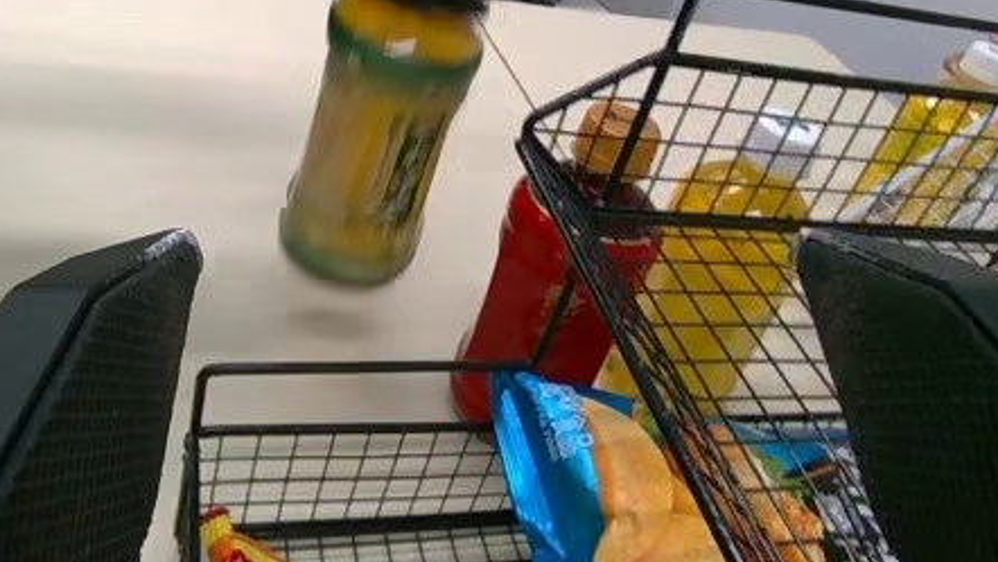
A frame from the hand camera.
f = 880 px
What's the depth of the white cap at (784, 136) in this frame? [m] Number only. 0.34
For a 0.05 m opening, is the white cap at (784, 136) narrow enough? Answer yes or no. Yes.
